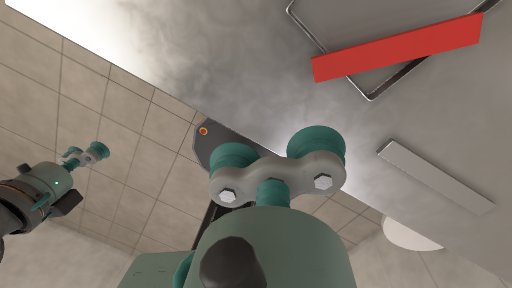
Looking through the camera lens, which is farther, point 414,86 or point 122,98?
point 122,98

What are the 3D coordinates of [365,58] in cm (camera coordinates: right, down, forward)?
(20.7, -16.1, 42.4)

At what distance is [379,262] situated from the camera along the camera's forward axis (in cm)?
173.7

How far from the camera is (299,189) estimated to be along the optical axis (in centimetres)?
11.1

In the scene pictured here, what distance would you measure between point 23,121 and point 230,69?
2.147 m

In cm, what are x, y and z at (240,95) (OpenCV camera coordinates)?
(-3.7, -11.7, 54.1)

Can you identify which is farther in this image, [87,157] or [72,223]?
[72,223]

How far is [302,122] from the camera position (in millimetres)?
557

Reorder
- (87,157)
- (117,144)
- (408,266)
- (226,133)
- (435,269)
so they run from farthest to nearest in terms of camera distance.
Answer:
(117,144) > (408,266) > (435,269) > (226,133) > (87,157)

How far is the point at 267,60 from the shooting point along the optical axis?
1.616 feet

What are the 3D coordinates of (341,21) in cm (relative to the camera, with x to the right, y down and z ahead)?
(16.6, -23.8, 43.7)

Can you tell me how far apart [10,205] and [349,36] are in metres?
0.573

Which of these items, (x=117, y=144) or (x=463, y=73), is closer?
(x=463, y=73)

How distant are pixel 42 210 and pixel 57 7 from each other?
0.467 metres

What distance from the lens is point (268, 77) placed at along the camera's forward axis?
0.511 metres

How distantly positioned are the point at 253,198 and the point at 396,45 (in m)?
0.438

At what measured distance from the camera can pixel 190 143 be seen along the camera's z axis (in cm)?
166.8

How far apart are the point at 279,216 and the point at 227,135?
1247 millimetres

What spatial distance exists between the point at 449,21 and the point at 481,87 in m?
0.191

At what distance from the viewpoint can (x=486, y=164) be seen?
55.6 centimetres

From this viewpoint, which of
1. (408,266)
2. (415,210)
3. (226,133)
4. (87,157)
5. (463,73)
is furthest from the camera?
(408,266)

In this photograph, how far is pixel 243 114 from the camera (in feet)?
1.855

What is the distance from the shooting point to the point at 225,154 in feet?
0.426
